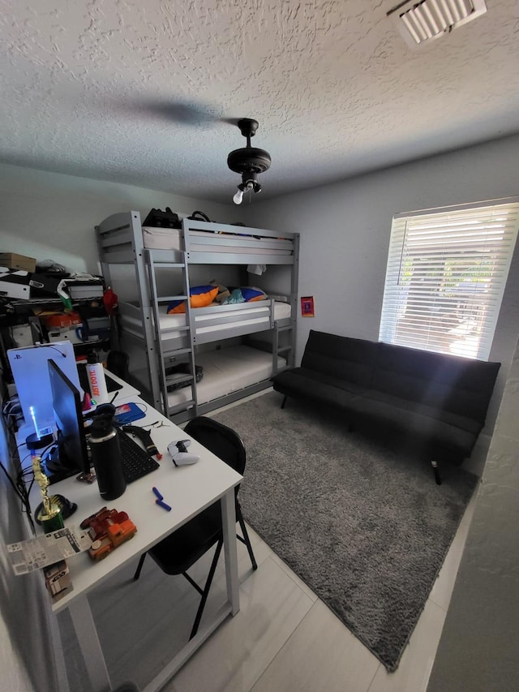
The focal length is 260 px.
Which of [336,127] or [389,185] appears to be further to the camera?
[389,185]

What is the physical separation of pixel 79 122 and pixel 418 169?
101 inches

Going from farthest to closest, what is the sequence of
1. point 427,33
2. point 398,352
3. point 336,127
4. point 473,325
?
point 398,352 > point 473,325 > point 336,127 > point 427,33

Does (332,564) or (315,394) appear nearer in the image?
(332,564)

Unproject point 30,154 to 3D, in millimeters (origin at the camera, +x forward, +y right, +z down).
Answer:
(2035, -1788, -1493)

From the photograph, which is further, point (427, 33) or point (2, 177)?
point (2, 177)

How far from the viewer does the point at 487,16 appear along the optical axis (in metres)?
0.91

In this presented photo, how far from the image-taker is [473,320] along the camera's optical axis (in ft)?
7.16

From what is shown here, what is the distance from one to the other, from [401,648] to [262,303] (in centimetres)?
275

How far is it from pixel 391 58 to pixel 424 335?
2.04 m

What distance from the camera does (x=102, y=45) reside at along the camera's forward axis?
40.3 inches

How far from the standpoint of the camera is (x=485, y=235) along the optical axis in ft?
6.69

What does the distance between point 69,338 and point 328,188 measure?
3084mm

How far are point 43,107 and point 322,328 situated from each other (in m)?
2.94

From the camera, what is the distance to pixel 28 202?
7.73 feet

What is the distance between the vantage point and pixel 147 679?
1.05 meters

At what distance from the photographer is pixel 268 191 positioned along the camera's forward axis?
10.4ft

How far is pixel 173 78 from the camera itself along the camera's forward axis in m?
1.21

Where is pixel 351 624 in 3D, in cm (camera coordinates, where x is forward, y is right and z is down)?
(120, 42, 128)

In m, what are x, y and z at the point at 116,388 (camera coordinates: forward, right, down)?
(1.88, -1.03, 0.31)

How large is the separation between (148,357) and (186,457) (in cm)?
148

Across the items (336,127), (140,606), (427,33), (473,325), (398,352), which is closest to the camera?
(427,33)

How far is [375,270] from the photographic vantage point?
2701 millimetres
